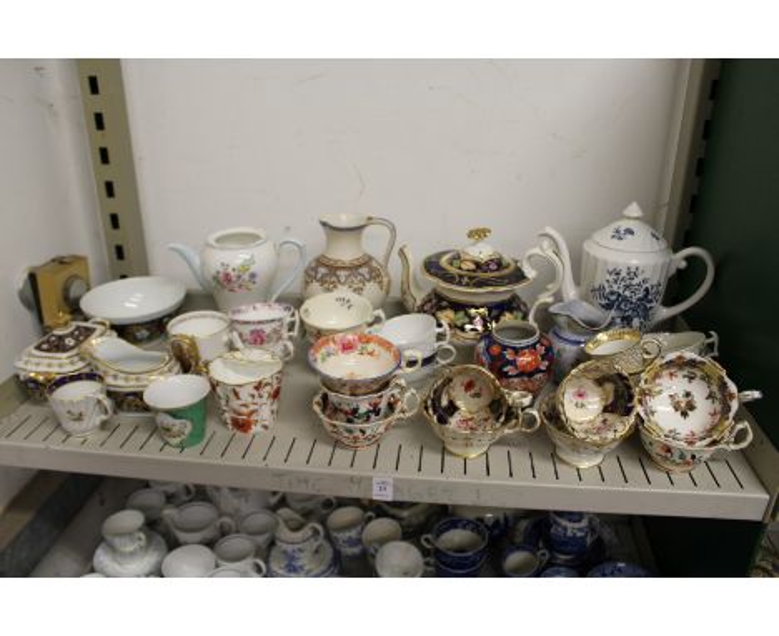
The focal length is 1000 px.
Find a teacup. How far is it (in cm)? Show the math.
Location: (360, 362)
Edges: (308, 360), (420, 363)
Size in pixels = sqrt((420 - 308)^2 + (363 - 360)^2) = 112 px
Physical size ≈ 11.3 cm
Depth = focal length * physical size / size in pixels = 1000 * 11.3 / 112 = 100.9 cm
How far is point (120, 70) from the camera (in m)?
1.130
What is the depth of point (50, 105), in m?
1.152
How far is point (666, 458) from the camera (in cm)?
93.1
